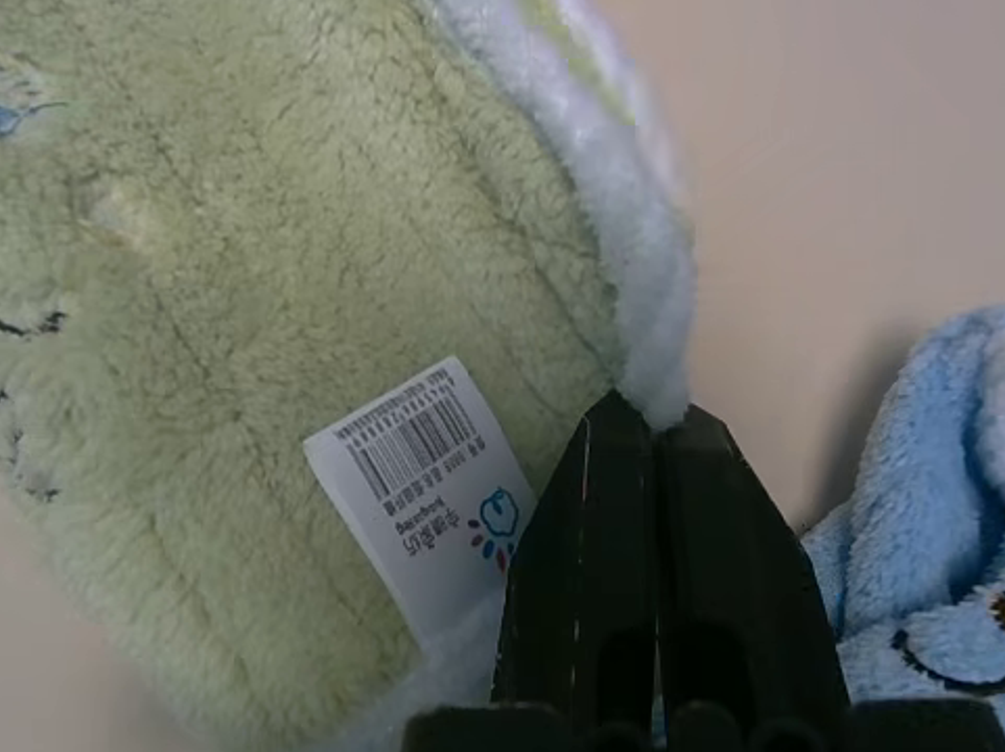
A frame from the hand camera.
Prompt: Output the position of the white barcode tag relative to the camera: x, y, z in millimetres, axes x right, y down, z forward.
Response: (-21, 19, 125)

